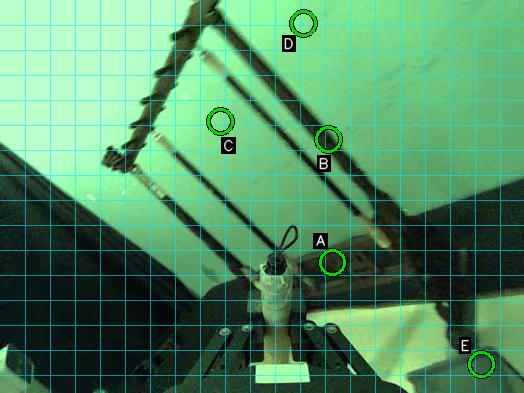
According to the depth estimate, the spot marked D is 35.9 cm from the camera.
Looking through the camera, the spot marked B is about 24.9 cm away.
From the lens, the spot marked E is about 20.0 cm away.
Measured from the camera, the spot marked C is 51.7 cm away.
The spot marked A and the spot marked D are 26.6 cm apart.
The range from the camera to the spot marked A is 34.3 cm.
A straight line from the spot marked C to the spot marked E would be 43.8 cm long.
